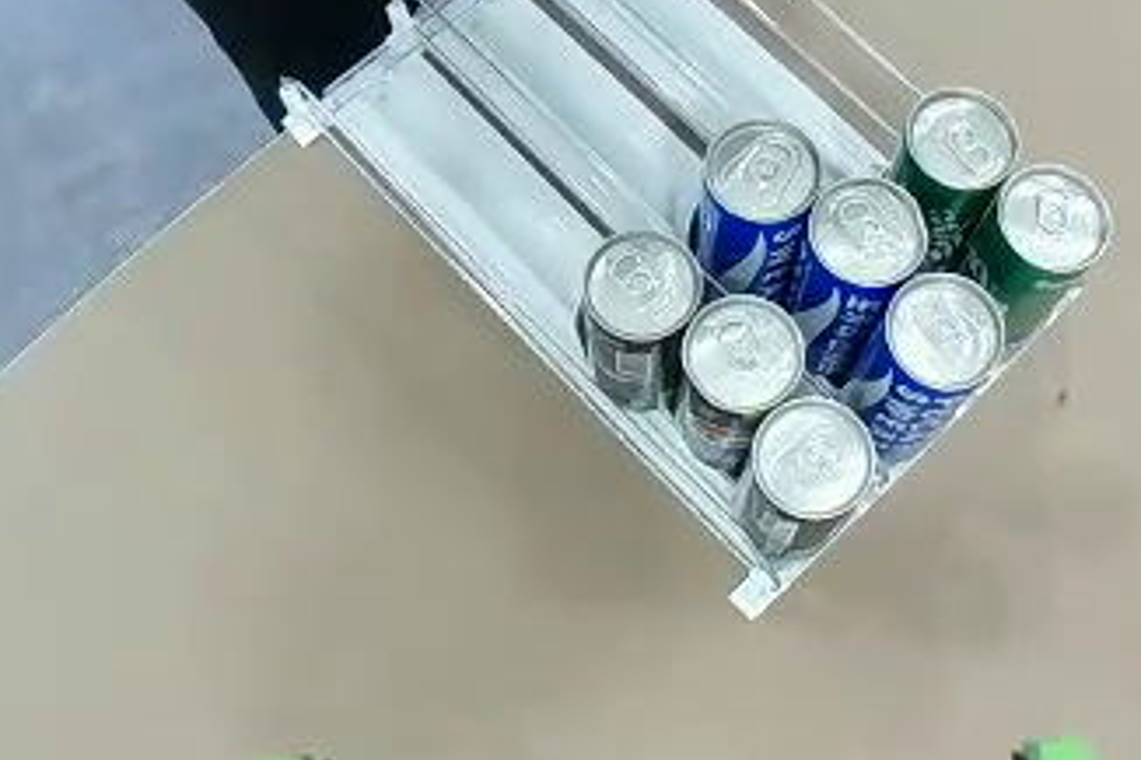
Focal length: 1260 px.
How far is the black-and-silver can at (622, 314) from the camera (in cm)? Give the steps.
Actual size ≈ 4.3 cm
Edge pixels: (584, 304), (682, 331)
Apparent size = √((682 - 584)² + (331 - 304)²) = 102 px
Distance from the camera = focal length × actual size / apparent size = 1260 × 4.3 / 102 = 53.1 cm
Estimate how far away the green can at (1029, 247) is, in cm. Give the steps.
Actual size ≈ 4.9 cm
Edge pixels: (985, 220), (1080, 280)
Apparent size = √((1080 - 985)² + (280 - 220)²) = 112 px
Distance from the camera = focal length × actual size / apparent size = 1260 × 4.9 / 112 = 55.1 cm
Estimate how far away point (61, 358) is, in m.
0.65
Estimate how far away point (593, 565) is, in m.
0.63
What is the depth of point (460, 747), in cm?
59.9
